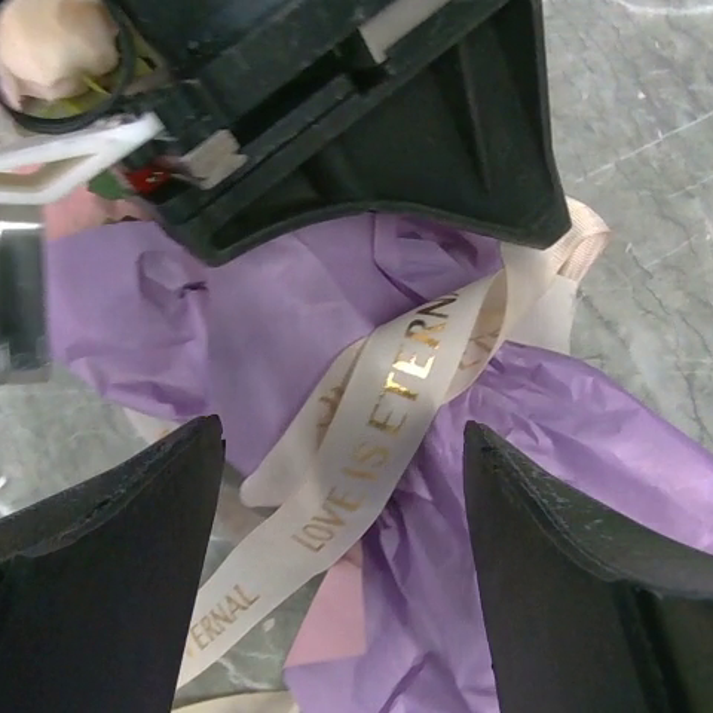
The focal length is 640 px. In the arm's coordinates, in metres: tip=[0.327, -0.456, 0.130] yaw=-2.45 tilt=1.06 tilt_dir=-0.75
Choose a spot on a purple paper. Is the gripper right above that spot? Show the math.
Purple paper: pixel (138, 342)
Spot straight below the gripper: (364, 440)
Offset right in the image ≈ -0.094 m
Offset up in the image ≈ 0.037 m
Image right, in the arm's axes = (cos(yaw), sin(yaw)) = (cos(-2.45), sin(-2.45)) = (-0.770, -0.638)
Image up, in the arm's axes = (-sin(yaw), cos(yaw)) = (0.638, -0.770)
Move = offset right × image right + offset up × image up = -0.094 × (-0.770, -0.638) + 0.037 × (0.638, -0.770) = (0.096, 0.031) m
Target = tip + move = (0.327, -0.456) + (0.096, 0.031) = (0.423, -0.425) m
Length of the move = √(0.096² + 0.031²) = 0.101 m
Lined up (within 0.02 m)? 0.101 ≥ 0.02, so no
